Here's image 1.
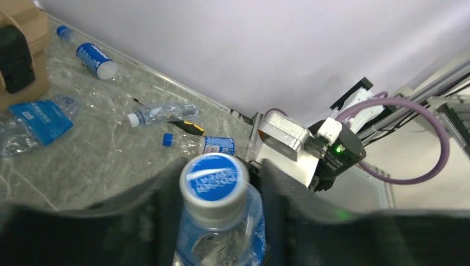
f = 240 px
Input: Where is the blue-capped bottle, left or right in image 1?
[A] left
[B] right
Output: A
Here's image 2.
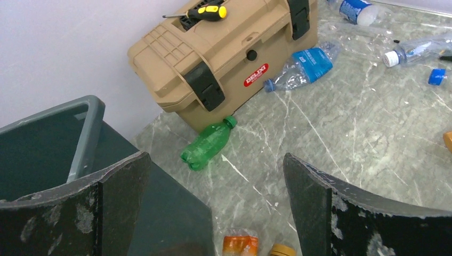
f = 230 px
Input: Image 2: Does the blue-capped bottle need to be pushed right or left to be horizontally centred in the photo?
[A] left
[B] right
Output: A
